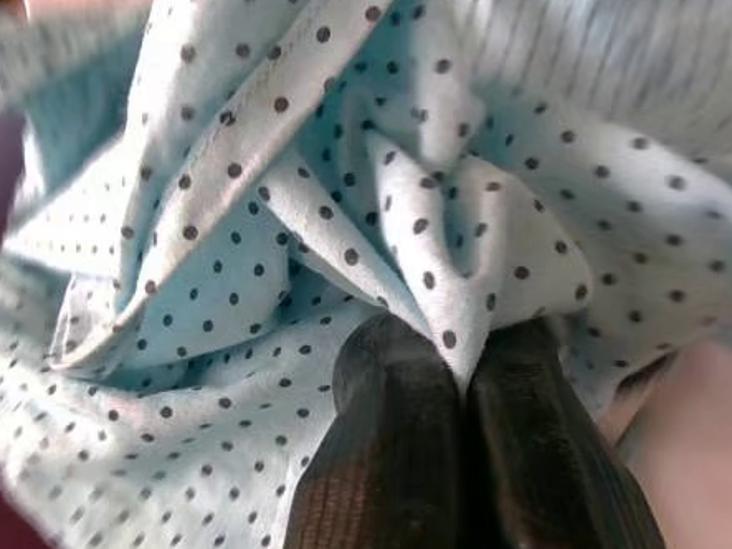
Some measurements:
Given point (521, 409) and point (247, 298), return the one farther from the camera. point (247, 298)
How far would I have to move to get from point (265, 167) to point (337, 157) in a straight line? 10 mm
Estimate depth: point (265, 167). 83 mm
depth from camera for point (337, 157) 87 mm
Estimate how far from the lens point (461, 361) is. 70 mm
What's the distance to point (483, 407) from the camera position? 67 mm
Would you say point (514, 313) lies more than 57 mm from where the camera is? yes
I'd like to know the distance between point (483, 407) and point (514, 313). 13 mm
